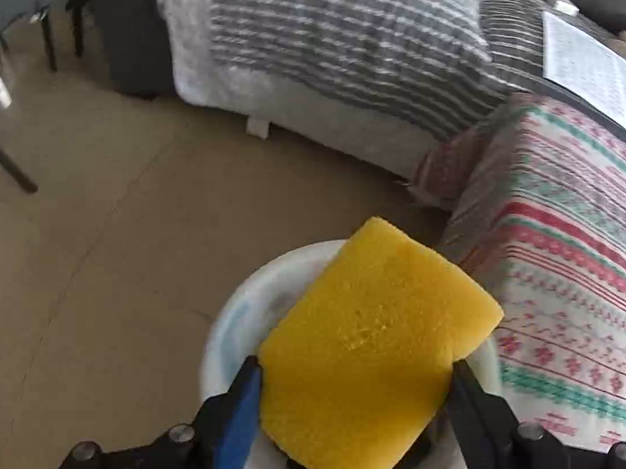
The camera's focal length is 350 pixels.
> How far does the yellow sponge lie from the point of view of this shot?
108 mm.
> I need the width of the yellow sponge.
60 mm.
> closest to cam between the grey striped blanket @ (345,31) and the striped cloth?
The striped cloth.
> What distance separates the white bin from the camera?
221 mm.
